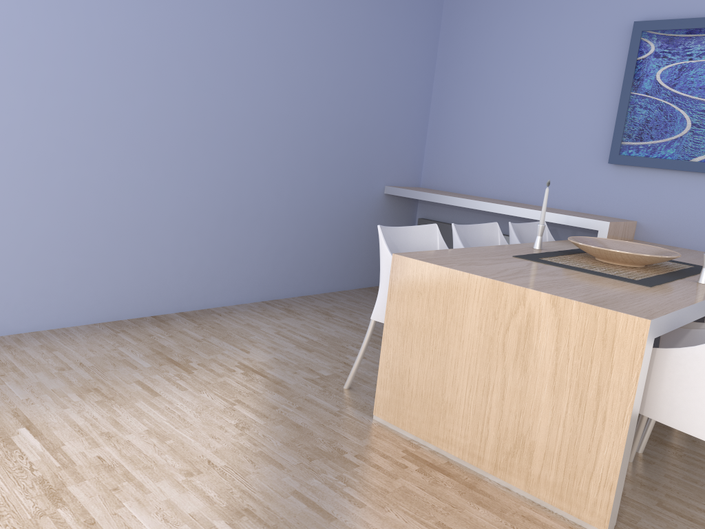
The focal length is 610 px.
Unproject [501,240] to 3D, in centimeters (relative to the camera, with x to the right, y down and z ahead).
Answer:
(84, -14, 343)

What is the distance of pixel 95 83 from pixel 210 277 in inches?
52.6

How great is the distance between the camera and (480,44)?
4767 mm

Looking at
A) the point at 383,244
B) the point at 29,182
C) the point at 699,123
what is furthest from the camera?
the point at 699,123

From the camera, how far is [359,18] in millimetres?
4358

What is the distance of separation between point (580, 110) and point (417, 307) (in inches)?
103

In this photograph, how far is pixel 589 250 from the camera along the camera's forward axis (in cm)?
278

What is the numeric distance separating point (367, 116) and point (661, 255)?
2.45 meters

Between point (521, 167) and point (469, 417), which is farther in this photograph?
point (521, 167)

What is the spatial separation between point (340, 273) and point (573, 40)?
236 cm

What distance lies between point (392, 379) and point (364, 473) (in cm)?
46

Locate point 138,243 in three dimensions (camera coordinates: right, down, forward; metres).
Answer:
(-1.23, -0.12, 3.50)

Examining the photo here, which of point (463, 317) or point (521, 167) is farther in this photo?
point (521, 167)

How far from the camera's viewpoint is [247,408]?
8.43 ft

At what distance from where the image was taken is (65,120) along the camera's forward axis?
3084mm

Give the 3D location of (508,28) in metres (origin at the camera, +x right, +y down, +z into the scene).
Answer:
(1.17, -1.77, 4.59)

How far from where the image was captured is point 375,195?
4872 mm

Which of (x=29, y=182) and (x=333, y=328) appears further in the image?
(x=333, y=328)

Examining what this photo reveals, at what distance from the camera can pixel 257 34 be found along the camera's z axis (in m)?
3.78

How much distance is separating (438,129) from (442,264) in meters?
2.99

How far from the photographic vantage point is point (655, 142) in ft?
12.7

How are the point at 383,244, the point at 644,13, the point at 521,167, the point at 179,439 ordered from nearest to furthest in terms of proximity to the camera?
the point at 179,439, the point at 383,244, the point at 644,13, the point at 521,167

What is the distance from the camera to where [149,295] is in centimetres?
363
